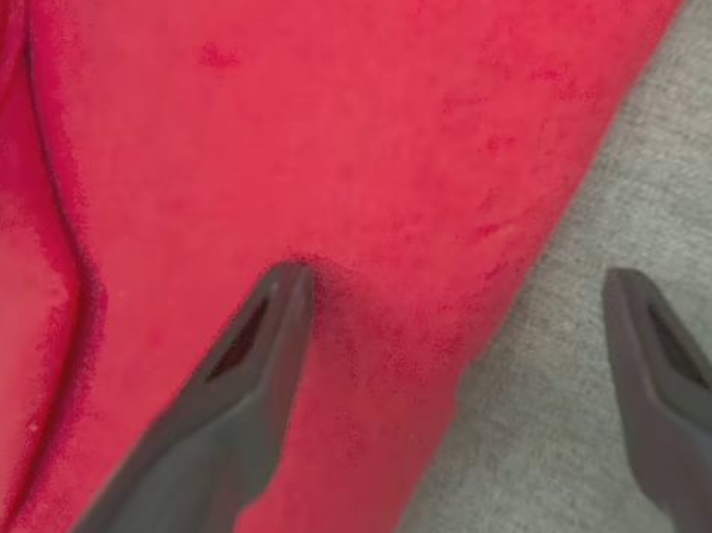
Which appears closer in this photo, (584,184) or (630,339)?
(630,339)

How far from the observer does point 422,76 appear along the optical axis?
0.106 m

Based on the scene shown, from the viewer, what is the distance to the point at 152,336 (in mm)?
139

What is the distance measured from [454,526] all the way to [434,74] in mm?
88

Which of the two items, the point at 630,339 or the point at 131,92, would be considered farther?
the point at 131,92

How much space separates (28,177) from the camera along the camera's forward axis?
0.142 meters

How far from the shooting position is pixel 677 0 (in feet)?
0.344

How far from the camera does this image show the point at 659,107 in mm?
112

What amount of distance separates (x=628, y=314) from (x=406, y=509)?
0.244 ft

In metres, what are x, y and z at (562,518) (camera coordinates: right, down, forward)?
(0.037, 0.046, 0.132)

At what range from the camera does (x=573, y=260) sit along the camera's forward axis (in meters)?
0.123

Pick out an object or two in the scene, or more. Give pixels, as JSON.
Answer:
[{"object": "garment", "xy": [251, 28]}]

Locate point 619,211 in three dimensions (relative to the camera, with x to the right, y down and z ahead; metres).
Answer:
(0.044, -0.009, 0.118)

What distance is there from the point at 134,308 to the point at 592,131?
8.8 centimetres

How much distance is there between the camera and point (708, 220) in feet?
0.364

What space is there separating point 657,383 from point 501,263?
0.131ft

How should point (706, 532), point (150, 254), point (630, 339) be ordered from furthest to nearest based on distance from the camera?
point (150, 254)
point (630, 339)
point (706, 532)

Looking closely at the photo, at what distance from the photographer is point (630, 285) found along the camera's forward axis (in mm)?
98
